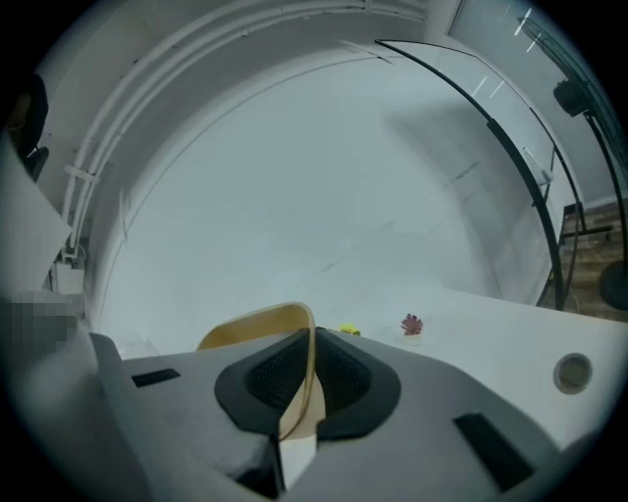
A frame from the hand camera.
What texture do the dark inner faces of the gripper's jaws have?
A fine, bumpy grid-like texture
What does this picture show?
It is a fisheye view from a gripper holding a tan object in a mostly white room, with a few small items on the white surface ahead.
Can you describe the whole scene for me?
A gripper with dark, textured jaws is holding a tan, curved object over a white surface. A small reddish plant-like item and a small yellow item lie just beyond the jaws. White pipes run along the wall on the left, and a dark-framed glass panel and a black stand are on the right.
Are the camera and the surface at [341, 219] more than 30 centimetres apart?
Yes
Tell me how far into the scene the red flower seen at [412, 325] sits, measured from the camera. [cm] Digits only.
32.9
